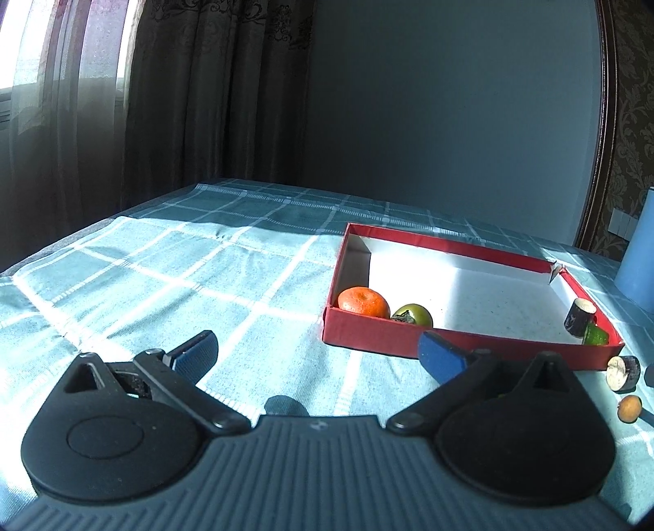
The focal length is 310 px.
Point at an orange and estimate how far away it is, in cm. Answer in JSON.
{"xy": [359, 299], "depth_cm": 22.3}
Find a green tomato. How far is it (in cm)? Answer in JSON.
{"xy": [414, 314], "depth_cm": 21.5}
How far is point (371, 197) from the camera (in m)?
1.276
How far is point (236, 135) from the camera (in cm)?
96.0
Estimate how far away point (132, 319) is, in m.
0.211
